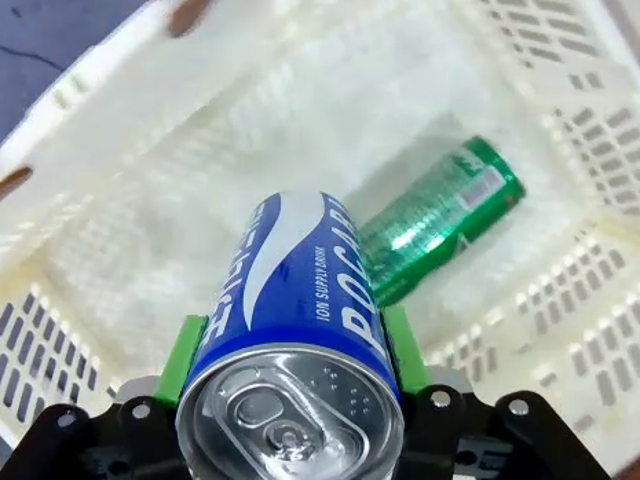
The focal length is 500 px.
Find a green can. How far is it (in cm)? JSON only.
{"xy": [467, 193], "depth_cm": 27.8}
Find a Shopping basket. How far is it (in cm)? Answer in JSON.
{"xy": [377, 14], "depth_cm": 30.8}
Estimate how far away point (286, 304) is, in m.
0.114
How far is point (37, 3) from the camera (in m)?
1.134
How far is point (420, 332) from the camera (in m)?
0.345
